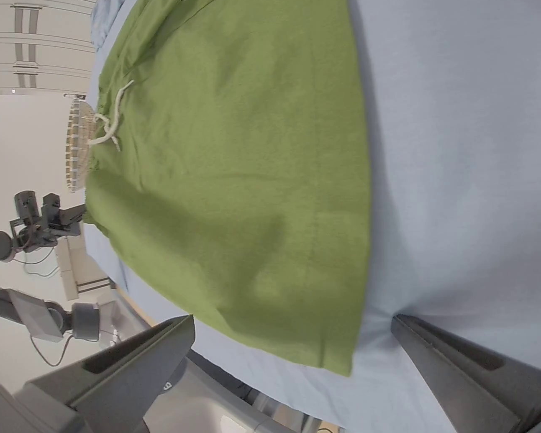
Find the depth of the spot at pixel (460, 226).
(A) 2.2 inches
(B) 1.1 inches
(A)
What depth does the camera see the spot at pixel (193, 365) at?
(A) 6.2 inches
(B) 12.6 inches
(C) 4.3 inches
(D) 8.8 inches
(D)
how far away is the spot at pixel (245, 29) from the spot at pixel (113, 324)
(A) 11.9 inches
(B) 21.2 inches
(C) 6.7 inches
(B)
Please determine how far apart the spot at pixel (193, 365) and the spot at pixel (460, 226) are.
(A) 17.6 inches
(B) 11.4 inches
(B)
How far from the camera would you say the spot at pixel (365, 46) is?
(A) 2.5 inches
(B) 1.6 inches
(C) 4.0 inches
(A)
Is distance camera to the spot at pixel (411, 320) smaller than 1.1 inches?
(A) Yes
(B) No
(B)
What distance separates the spot at pixel (113, 324) from the camera?
(A) 14.9 inches
(B) 7.4 inches
(A)
In terms of depth, which comes first from the camera: the spot at pixel (449, 171) or the spot at pixel (245, 29)?
(A) the spot at pixel (245, 29)
(B) the spot at pixel (449, 171)
(B)
